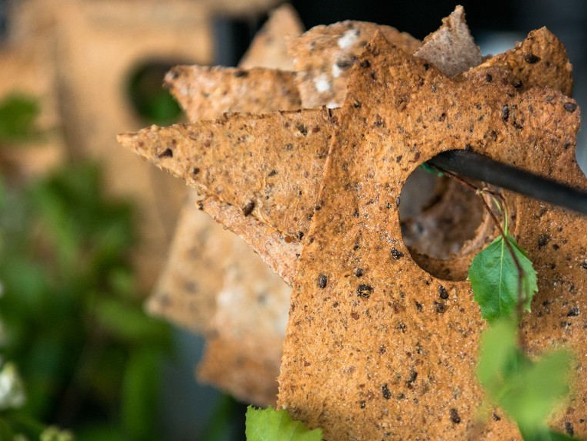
**i need the depth for the black rod
Tell me briefly.**
The black rod has a depth from the camera of 20.2 centimetres.

**How far is the leaf stem @ [502, 230] located from the black rod @ [532, 185]? Tell me briefly.**
The black rod @ [532, 185] lies at a distance from the leaf stem @ [502, 230] of about 1.8 centimetres.

